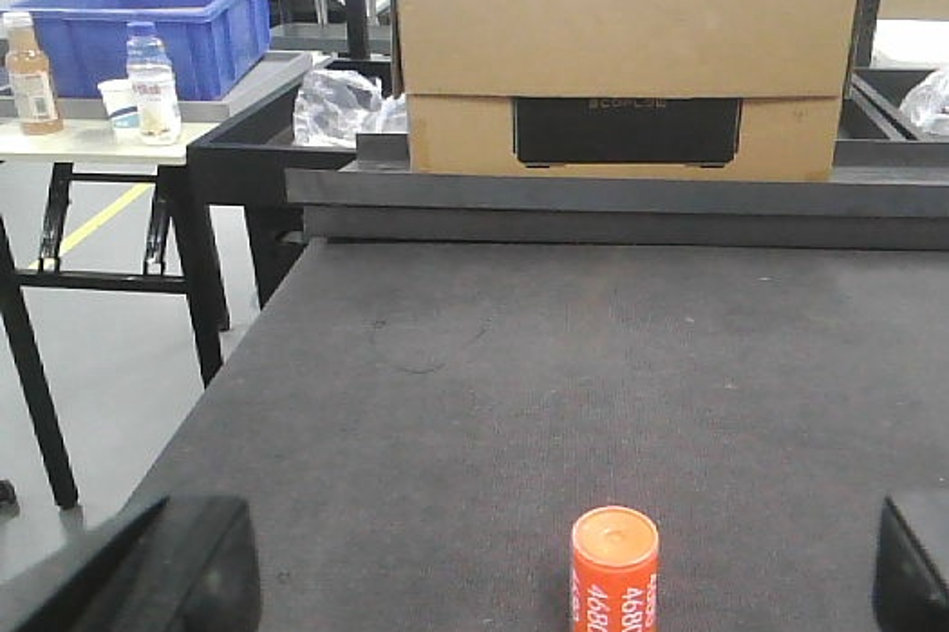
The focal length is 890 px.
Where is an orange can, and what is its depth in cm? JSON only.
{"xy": [611, 539], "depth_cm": 45.8}
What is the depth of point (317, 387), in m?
0.728
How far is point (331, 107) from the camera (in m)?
1.441
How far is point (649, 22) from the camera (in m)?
0.891
